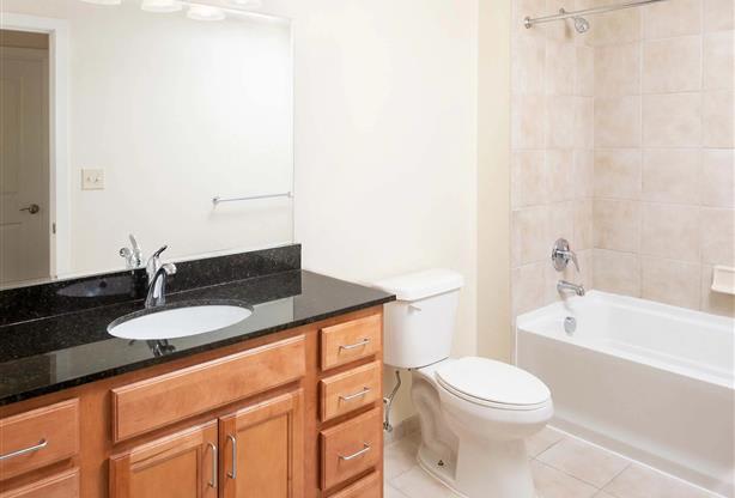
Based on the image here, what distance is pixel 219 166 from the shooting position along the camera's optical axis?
2043 millimetres

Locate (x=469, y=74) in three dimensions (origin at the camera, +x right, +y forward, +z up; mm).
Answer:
(499, 2887, 849)

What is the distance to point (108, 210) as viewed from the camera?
1.80 m

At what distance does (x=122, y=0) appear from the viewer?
1778mm

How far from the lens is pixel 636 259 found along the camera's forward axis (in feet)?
10.9

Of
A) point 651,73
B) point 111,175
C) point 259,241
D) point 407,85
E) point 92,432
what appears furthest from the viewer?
point 651,73

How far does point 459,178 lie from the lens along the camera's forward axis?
290 centimetres

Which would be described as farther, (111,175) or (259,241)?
(259,241)

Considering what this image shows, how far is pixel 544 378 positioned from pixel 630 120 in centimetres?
150

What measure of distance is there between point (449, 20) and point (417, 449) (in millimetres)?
1979

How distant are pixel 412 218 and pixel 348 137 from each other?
0.51 meters

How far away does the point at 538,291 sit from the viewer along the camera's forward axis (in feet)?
10.2

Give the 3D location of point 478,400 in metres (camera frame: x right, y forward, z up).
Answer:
(0.40, 2.14, -0.55)

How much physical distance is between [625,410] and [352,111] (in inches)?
69.6

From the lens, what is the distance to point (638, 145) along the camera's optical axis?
3242mm

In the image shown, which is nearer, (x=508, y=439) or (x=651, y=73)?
(x=508, y=439)

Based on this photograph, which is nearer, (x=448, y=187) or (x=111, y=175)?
(x=111, y=175)

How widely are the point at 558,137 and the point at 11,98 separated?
99.4 inches

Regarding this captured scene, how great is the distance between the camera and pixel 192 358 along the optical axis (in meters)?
1.42

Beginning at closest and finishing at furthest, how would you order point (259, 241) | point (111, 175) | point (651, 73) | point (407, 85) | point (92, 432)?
1. point (92, 432)
2. point (111, 175)
3. point (259, 241)
4. point (407, 85)
5. point (651, 73)

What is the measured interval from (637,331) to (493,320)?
0.88 metres

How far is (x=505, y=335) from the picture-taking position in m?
3.00

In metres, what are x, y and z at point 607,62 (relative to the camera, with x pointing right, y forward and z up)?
(1.35, 3.33, 1.05)
